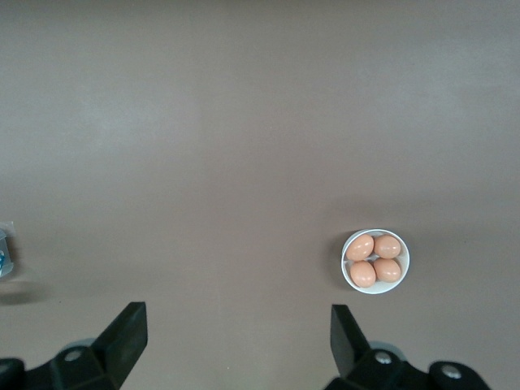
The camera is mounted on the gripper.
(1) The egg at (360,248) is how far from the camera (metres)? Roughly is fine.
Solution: 0.54 m
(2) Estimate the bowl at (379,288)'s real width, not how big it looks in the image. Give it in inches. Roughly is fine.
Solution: 5 in
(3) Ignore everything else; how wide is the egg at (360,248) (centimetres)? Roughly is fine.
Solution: 4 cm
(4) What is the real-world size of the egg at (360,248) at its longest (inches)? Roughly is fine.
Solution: 2 in
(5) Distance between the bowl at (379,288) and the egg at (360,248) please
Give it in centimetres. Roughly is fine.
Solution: 9 cm
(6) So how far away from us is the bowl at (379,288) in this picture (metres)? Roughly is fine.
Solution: 0.56 m
